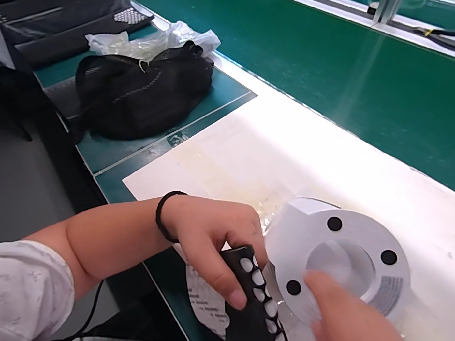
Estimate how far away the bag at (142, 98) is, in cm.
46.8
